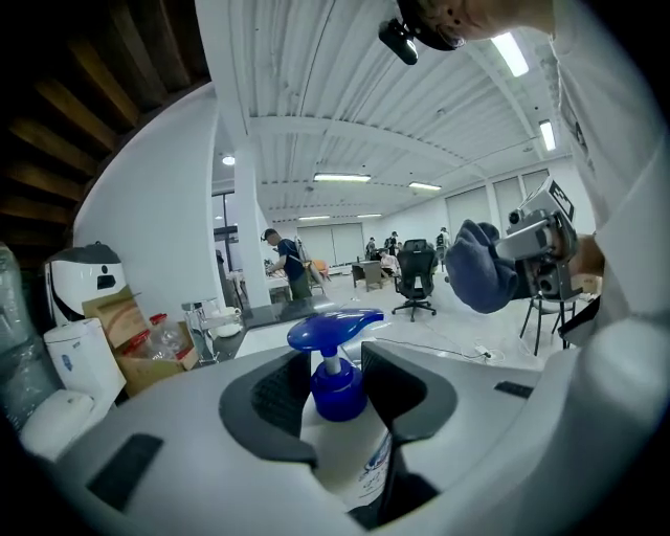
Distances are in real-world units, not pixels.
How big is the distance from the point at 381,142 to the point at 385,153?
0.720 metres

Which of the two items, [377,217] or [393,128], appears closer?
[393,128]

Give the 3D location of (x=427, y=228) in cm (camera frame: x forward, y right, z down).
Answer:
(451.9, 297.8, -118.0)

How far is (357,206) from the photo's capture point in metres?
4.575

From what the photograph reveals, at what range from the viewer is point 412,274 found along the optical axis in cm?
203.6

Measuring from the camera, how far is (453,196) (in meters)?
3.989

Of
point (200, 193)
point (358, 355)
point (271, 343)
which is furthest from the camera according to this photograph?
point (200, 193)

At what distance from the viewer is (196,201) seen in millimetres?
850

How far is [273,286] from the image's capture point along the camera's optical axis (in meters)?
2.186

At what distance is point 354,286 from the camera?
14.936 ft

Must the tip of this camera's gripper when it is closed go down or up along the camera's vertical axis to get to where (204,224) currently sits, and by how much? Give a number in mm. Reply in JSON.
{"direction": "up", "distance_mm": 337}

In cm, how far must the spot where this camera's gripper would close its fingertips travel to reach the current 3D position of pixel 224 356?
45.8

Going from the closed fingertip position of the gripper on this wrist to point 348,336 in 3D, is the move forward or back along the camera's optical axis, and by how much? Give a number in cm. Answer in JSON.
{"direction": "back", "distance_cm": 3.3}

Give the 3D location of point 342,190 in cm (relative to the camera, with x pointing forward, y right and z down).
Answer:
(395.1, 23.5, -202.1)

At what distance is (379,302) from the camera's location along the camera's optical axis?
3.049 meters

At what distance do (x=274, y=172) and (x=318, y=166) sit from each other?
88.5 centimetres

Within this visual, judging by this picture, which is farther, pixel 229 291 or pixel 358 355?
pixel 229 291

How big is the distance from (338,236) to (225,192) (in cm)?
515.4

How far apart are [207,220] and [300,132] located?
5.257 feet

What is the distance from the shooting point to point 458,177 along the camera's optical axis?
3174mm

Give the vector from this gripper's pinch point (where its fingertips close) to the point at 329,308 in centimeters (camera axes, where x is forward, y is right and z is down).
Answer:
(59.4, -3.0, 14.1)

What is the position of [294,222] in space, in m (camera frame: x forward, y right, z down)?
(4.569, -1.181, -1.304)

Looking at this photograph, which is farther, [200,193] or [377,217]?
[377,217]

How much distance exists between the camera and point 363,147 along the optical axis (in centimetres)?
234.5

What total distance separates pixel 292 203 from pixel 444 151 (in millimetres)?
3933

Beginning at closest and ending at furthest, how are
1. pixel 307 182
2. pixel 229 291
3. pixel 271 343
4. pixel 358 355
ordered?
pixel 358 355, pixel 271 343, pixel 229 291, pixel 307 182

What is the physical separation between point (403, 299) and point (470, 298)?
3114mm
